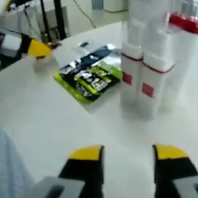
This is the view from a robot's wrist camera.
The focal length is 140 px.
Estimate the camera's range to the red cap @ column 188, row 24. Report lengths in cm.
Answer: 9.6
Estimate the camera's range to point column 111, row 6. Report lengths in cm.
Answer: 268.5
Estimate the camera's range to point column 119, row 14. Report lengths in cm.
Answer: 271.5
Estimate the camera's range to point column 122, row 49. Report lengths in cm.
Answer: 14.6
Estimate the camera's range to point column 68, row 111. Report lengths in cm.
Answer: 20.9
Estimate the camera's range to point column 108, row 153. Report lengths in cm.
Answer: 16.0
